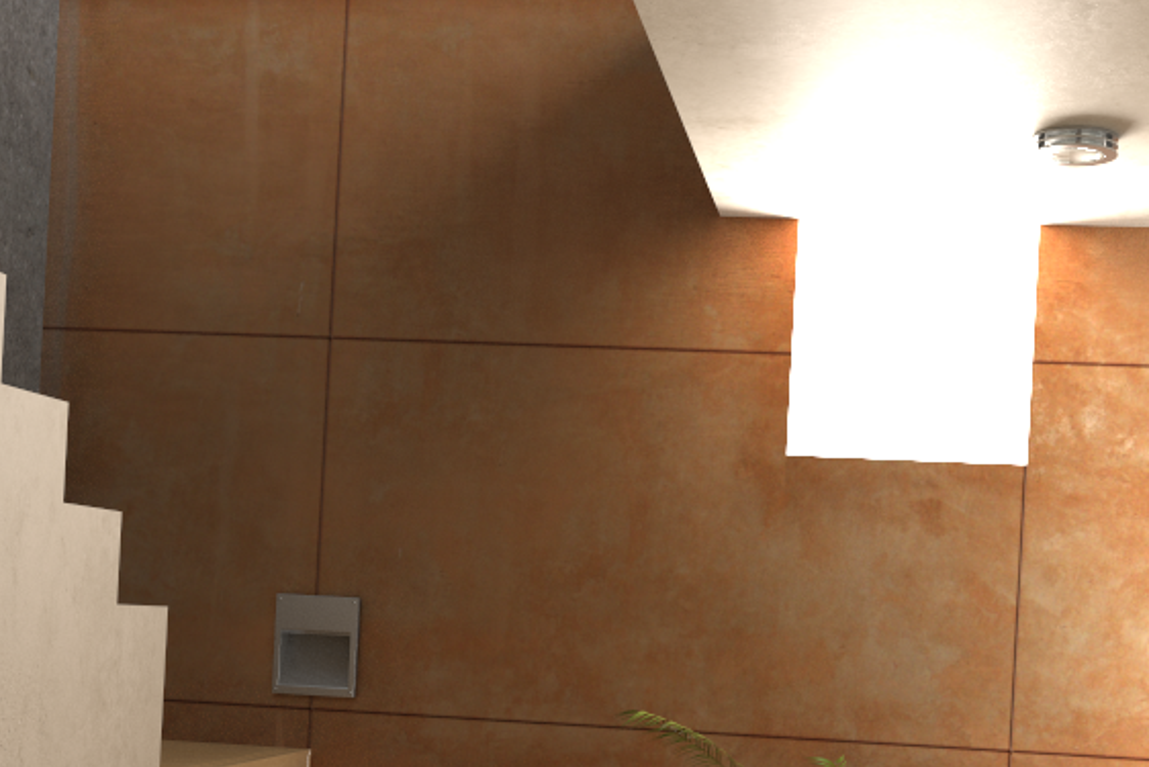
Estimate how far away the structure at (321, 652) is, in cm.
477.1
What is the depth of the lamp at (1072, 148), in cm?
372.2
